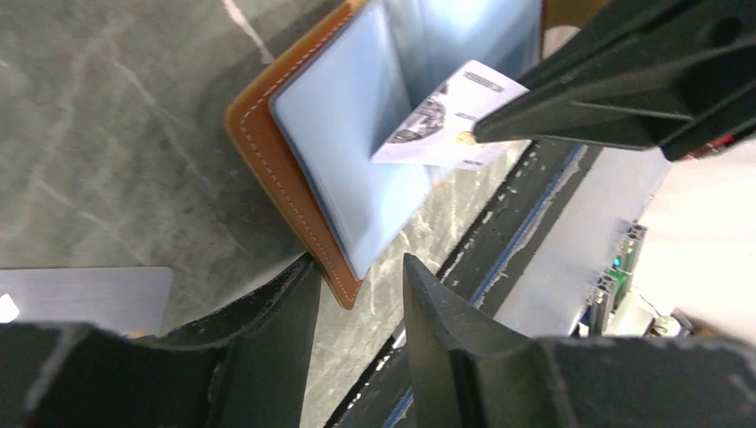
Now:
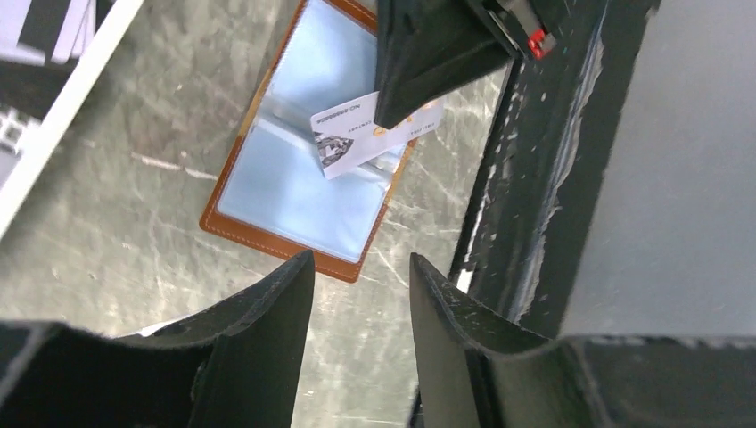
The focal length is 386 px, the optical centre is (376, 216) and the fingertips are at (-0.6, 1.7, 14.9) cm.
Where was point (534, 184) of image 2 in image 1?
[499, 244]
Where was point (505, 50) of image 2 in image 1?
[662, 135]
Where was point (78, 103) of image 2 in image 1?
out of view
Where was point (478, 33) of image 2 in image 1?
[682, 102]
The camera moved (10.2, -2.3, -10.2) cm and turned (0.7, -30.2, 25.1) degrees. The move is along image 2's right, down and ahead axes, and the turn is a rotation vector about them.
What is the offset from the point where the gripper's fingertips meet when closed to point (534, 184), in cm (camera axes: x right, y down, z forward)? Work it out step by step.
In image 1: (499, 244)
Lens distortion: small
Corrected for the turn = (499, 244) rotated by (-0.7, 30.2, -25.1) degrees = (796, 126)
Parallax in x = 796 - 534 = 262 px
Pixels from centre = 796 - 376 = 420 px
Depth = (focal length * move right - pixels from centre * move ahead) / parallax = (386 * 10.2 - 420 * (-10.2)) / 262 = (3937.2 - (-4284)) / 262 = 8221.2 / 262 = 31.4 cm
Right of the camera = (x - centre x) * depth / focal length = (534 - 376) * 31.4 / 386 = 12.9 cm
Down from the camera = (y - centre y) * depth / focal length = (184 - 216) * 31.4 / 386 = -2.6 cm
Offset = (right, down, depth) - fingertips = (12.9, -2.6, 31.4) - (-0.6, 1.7, 14.9) = (13.5, -4.3, 16.5) cm
Between the fingers? no
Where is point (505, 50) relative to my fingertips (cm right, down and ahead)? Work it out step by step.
In image 1: (662, 135)
Lens distortion: small
Corrected for the turn = (662, 135) rotated by (-0.7, 30.2, -25.1) degrees = (1084, -213)
Parallax in x = 1084 - 505 = 579 px
Pixels from centre = 1084 - 376 = 708 px
Depth = (focal length * move right - pixels from centre * move ahead) / parallax = (386 * 10.2 - 708 * (-10.2)) / 579 = (3937.2 - (-7221.6)) / 579 = 11158.8 / 579 = 19.3 cm
Right of the camera = (x - centre x) * depth / focal length = (505 - 376) * 19.3 / 386 = 6.5 cm
Down from the camera = (y - centre y) * depth / focal length = (50 - 216) * 19.3 / 386 = -8.3 cm
Offset = (right, down, depth) - fingertips = (6.5, -8.3, 19.3) - (-0.6, 1.7, 14.9) = (7.1, -10.0, 4.4) cm
Between the fingers? no
